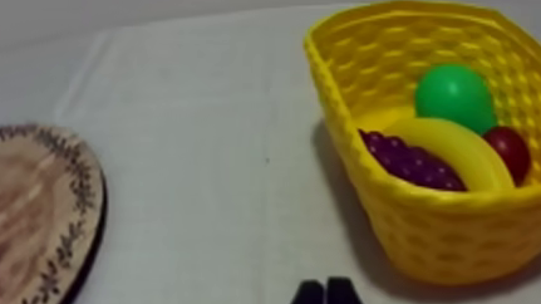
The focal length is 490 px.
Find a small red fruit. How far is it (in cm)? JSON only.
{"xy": [503, 138], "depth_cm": 35.5}
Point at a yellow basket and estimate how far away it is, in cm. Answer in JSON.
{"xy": [460, 236], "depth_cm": 25.4}
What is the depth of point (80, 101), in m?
0.464
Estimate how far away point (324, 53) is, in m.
0.360
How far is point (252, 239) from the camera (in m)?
0.338
